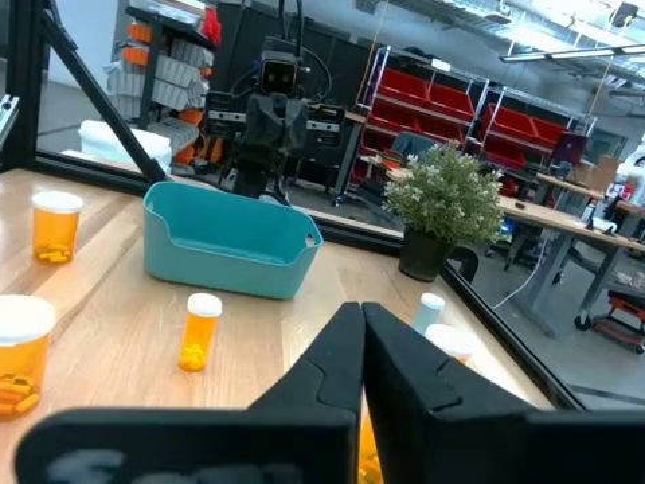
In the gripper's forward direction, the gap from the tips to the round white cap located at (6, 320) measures 12.6cm.
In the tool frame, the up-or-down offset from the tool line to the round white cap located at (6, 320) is 7.6cm down.
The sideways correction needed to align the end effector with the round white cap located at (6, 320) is 19.3cm left.
